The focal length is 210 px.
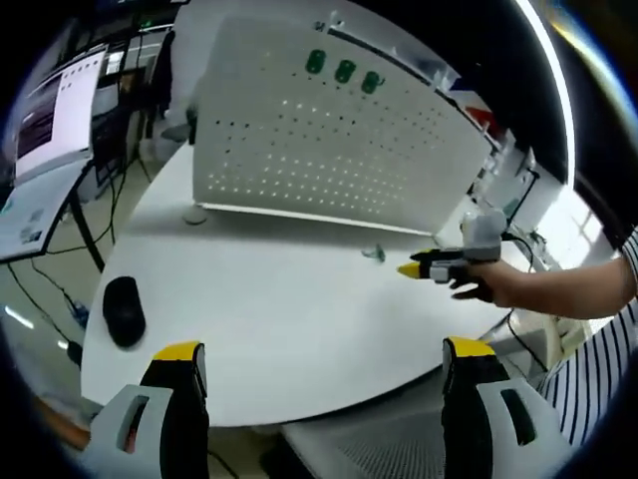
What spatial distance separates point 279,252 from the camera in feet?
1.217

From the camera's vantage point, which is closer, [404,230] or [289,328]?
[289,328]

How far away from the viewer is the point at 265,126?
1.016 ft

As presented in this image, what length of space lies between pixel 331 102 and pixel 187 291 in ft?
1.235

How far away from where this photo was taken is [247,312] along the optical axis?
0.876 feet

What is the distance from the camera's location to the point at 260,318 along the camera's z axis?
0.268m

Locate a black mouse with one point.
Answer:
(124, 310)

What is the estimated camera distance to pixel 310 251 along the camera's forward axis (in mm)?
399

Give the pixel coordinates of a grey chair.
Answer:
(380, 444)

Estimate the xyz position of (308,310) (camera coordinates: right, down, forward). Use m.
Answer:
(-0.020, 0.098, 0.303)

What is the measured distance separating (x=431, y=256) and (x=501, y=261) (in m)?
0.144

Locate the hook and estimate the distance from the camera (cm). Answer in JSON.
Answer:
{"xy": [374, 253], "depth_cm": 46.2}

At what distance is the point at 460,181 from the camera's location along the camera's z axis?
1.652 feet

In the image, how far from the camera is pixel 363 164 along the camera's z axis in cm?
40.9

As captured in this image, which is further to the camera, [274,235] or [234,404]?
[274,235]

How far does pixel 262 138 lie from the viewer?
32.3cm

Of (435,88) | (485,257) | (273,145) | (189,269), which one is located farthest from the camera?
(435,88)

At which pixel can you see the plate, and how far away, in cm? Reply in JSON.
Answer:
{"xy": [329, 130], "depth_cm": 34.3}

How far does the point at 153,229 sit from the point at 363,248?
436mm

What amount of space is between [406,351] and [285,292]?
220 mm

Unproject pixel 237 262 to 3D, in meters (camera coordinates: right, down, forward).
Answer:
(-0.136, 0.030, 0.323)
